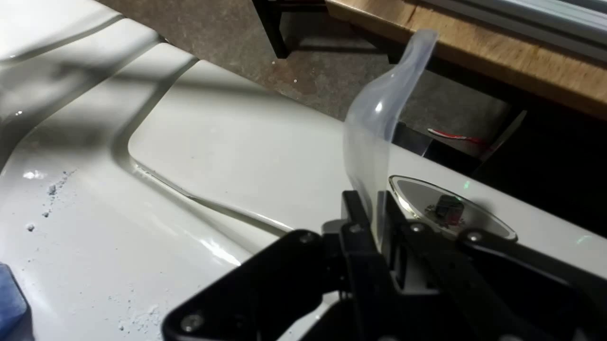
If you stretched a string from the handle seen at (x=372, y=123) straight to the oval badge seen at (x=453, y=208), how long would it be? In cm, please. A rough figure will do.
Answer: 12 cm
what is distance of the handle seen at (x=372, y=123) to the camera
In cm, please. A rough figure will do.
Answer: 17 cm
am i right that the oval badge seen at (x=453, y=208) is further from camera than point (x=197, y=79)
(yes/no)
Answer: no
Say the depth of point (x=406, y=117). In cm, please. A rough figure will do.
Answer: 115 cm
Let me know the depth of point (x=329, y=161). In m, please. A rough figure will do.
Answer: 0.28 m
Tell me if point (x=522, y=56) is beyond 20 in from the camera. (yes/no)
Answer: no
